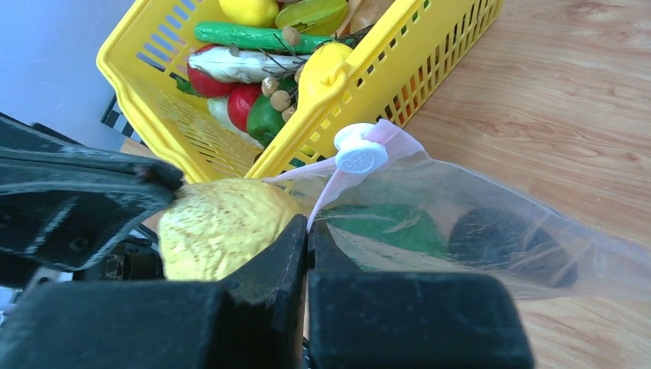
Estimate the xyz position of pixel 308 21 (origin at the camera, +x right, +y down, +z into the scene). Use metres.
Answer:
(-0.017, -0.202, 0.413)

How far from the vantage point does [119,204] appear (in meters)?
0.13

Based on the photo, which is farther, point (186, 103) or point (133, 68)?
point (186, 103)

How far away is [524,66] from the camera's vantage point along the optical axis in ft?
1.44

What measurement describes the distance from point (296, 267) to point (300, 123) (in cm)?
18.2

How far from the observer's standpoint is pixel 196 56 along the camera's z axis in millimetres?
403

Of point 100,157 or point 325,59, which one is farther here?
point 325,59

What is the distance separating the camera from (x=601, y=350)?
336 mm

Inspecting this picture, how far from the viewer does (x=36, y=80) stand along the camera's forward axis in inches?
24.15

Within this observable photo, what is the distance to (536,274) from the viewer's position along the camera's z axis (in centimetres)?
34.1

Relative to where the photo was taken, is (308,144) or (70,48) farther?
(70,48)

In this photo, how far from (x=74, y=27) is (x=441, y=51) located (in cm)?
68.2

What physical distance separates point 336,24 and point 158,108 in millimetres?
245

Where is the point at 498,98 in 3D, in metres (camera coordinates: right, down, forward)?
(0.238, -0.113, 0.442)

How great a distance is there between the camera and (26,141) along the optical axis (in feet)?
0.41

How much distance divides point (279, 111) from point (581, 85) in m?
0.38

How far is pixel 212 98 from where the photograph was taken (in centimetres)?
49.5

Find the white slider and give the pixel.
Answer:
(361, 157)
